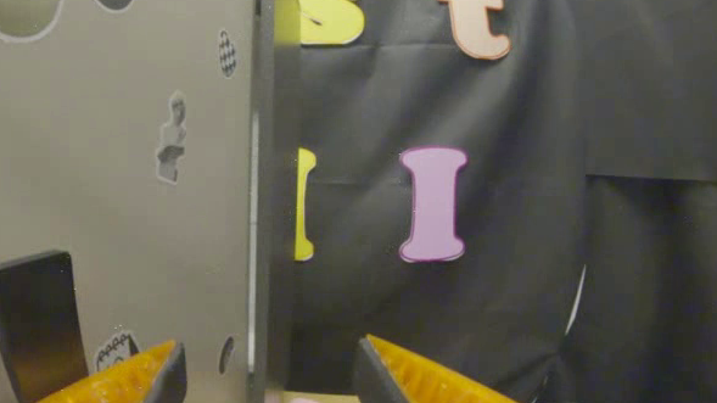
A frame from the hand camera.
depth order the point at column 11, row 179 vs the point at column 571, row 280 - farther: the point at column 571, row 280
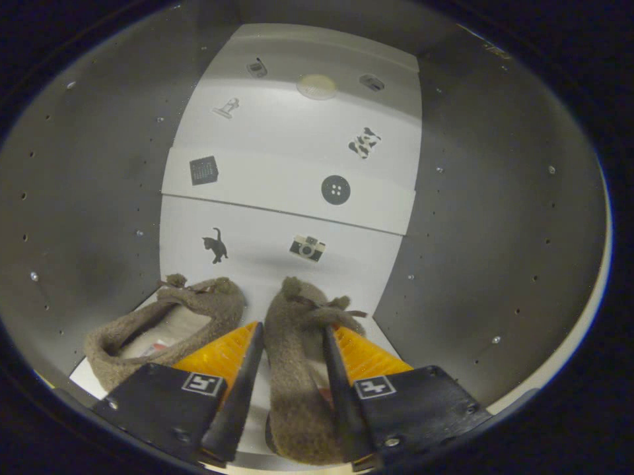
depth order the point at column 343, row 268 vs the point at column 442, row 185 - farther: the point at column 343, row 268
